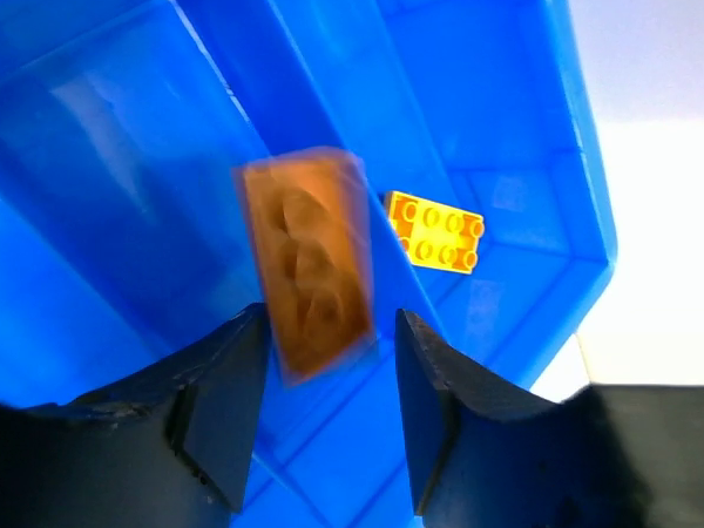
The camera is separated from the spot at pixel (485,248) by 25.9 centimeters.
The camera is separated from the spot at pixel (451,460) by 6.9 centimeters.
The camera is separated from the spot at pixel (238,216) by 18.6 centimeters.
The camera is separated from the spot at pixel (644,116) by 26.1 centimeters.
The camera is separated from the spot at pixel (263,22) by 13.2 centimeters.
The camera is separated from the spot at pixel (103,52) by 15.0 centimeters.
